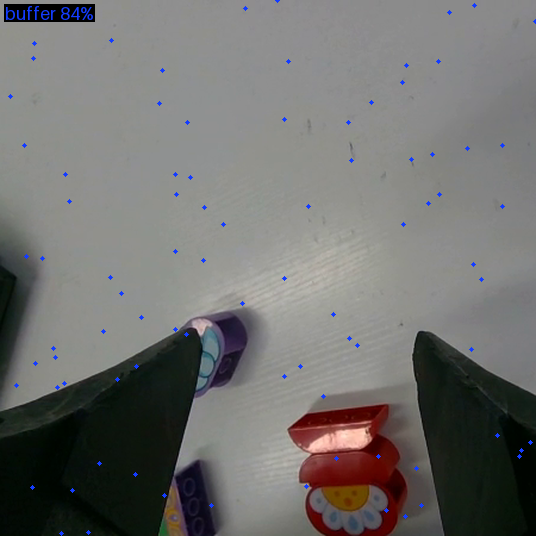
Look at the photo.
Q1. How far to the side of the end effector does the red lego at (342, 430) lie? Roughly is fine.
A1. 2 cm right, roughly.

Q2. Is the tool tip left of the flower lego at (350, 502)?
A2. Yes.

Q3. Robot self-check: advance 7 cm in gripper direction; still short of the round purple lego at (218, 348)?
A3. Yes.

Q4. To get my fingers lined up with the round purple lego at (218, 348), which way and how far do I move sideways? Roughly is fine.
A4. 7 cm left.

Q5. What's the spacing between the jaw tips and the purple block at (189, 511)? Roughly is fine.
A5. Distance is 28 cm.

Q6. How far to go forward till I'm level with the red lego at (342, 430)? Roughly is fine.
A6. About 4 cm.

